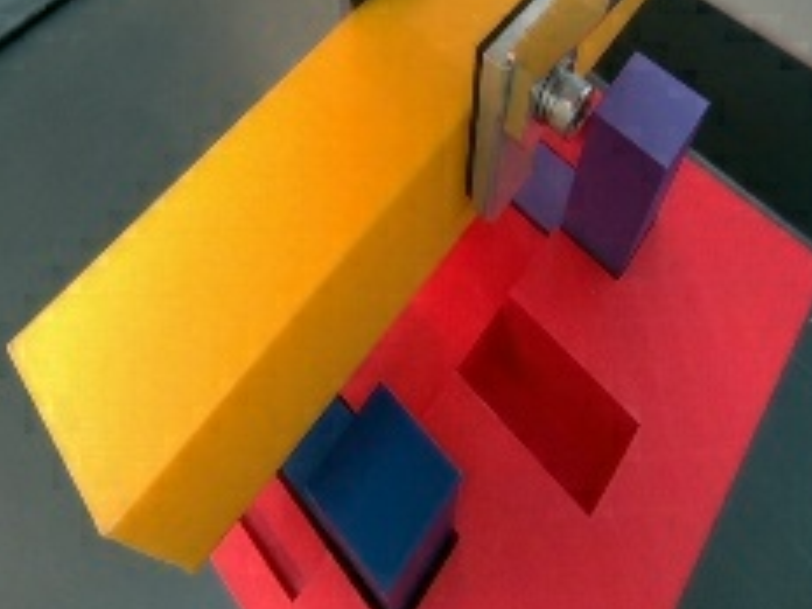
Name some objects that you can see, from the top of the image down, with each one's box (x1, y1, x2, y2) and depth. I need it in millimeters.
1. purple block: [564, 56, 707, 276]; 191 mm
2. purple block: [514, 144, 574, 234]; 258 mm
3. blue block: [284, 399, 354, 494]; 216 mm

